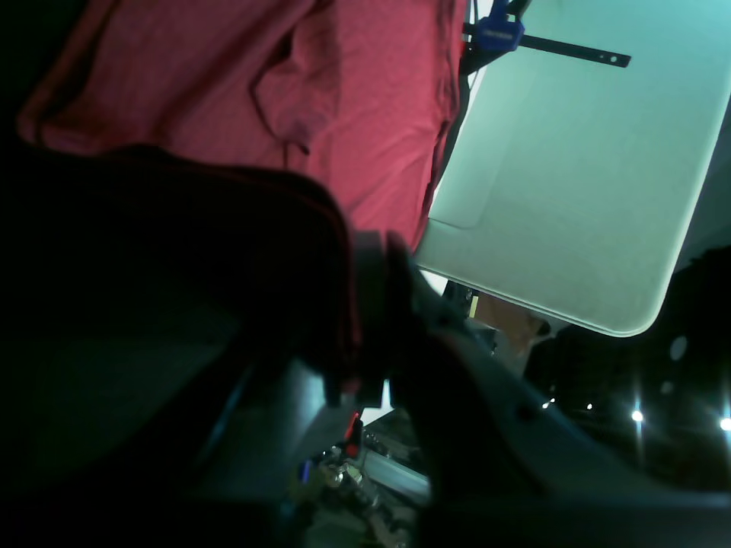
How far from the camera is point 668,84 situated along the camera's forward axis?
0.77 metres

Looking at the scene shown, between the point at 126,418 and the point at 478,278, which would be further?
the point at 478,278

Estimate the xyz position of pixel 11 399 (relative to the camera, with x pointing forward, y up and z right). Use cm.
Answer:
(16.2, -5.0, -14.1)

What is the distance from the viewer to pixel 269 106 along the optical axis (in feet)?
0.81

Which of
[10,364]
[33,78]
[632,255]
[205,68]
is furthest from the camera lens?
[632,255]

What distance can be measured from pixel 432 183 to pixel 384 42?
39.7cm

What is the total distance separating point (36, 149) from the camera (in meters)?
0.14

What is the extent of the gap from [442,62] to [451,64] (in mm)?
29

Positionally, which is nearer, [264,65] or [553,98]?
[264,65]

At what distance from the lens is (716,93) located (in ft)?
2.46

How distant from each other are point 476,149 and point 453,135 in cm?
16.7

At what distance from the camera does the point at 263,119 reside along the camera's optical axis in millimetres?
246

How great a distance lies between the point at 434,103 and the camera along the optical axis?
580 mm

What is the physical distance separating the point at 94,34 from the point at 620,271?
85.7 cm

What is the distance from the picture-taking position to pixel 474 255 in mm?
861

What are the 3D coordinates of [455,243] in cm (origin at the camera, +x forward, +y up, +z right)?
(87.5, 6.3, 19.0)

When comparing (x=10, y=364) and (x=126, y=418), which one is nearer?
(x=10, y=364)

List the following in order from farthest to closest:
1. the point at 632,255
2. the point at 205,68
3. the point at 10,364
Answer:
1. the point at 632,255
2. the point at 205,68
3. the point at 10,364

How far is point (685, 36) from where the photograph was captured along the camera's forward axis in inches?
30.19

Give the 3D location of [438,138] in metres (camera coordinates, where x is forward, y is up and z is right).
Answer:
(0.676, 0.221, 0.118)

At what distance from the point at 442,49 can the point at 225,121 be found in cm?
39.5

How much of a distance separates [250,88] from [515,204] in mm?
717

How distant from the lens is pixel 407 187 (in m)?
0.62
